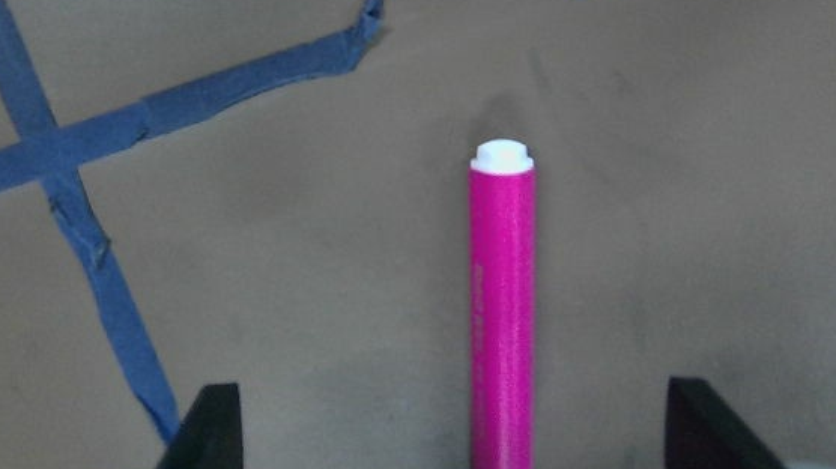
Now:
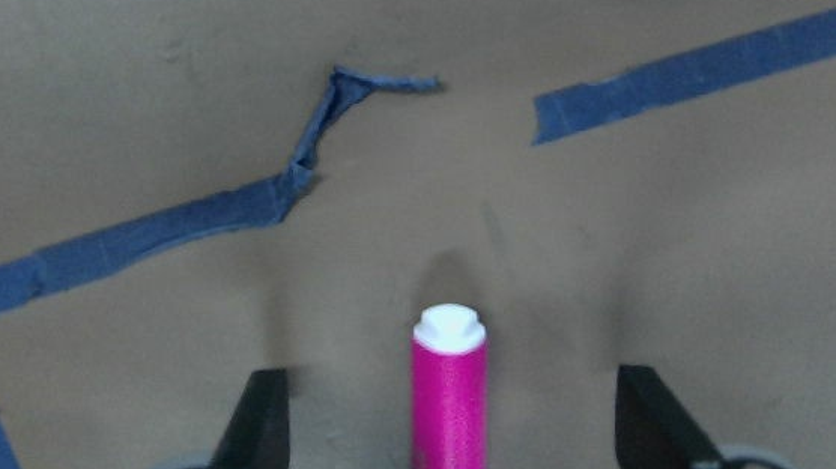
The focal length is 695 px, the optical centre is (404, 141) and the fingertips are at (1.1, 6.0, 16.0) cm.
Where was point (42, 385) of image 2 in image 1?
[149, 218]
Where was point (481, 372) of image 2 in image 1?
[530, 196]
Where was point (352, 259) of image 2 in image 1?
[415, 102]
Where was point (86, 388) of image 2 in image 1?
[187, 221]
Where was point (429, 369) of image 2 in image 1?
[485, 190]
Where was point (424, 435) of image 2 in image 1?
[481, 250]
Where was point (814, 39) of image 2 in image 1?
out of view
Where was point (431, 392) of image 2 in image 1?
[487, 210]
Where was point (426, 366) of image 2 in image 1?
[482, 188]
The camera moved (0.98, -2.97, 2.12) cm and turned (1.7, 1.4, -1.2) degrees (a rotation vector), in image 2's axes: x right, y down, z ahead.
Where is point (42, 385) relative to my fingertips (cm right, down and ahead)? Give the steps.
Same point in image 1: (149, 218)
Lens distortion: small
Without the rotation = (149, 218) rotated by (-1.7, -1.4, 1.2) degrees = (127, 234)
Disparity in y = 234 - 385 = -151 px
Pixels from centre = 234 - 141 = 93 px
Depth = (focal length * move down - pixels from centre * move ahead) / disparity = (695 * (-2.97) - 93 * 2.12) / (-151) = (-2064.15 - 197.16) / (-151) = -2261.31 / (-151) = 15.0 cm
Right of the camera = (x - centre x) * depth / focal length = (42 - 404) * 15.0 / 695 = -7.8 cm
Down from the camera = (y - centre y) * depth / focal length = (385 - 141) * 15.0 / 695 = 5.3 cm
From the fingertips = (right, down, depth) - fingertips = (-7.8, 5.3, 15.0) - (1.1, 6.0, 16.0) = (-8.9, -0.7, -1.0) cm
Would closing now pinch that exact spot? no
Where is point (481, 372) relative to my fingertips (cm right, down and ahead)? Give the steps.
Same point in image 1: (530, 196)
Lens distortion: small
Without the rotation = (530, 196) rotated by (-1.7, -1.4, 1.2) degrees = (511, 219)
Disparity in y = 219 - 372 = -153 px
Pixels from centre = 219 - 141 = 78 px
Depth = (focal length * move down - pixels from centre * move ahead) / disparity = (695 * (-2.97) - 78 * 2.12) / (-153) = (-2064.15 - 165.36) / (-153) = -2229.51 / (-153) = 14.6 cm
Right of the camera = (x - centre x) * depth / focal length = (481 - 404) * 14.6 / 695 = 1.6 cm
Down from the camera = (y - centre y) * depth / focal length = (372 - 141) * 14.6 / 695 = 4.9 cm
From the fingertips = (right, down, depth) - fingertips = (1.6, 4.9, 14.6) - (1.1, 6.0, 16.0) = (0.5, -1.1, -1.4) cm
Would closing now pinch that exact spot? maybe
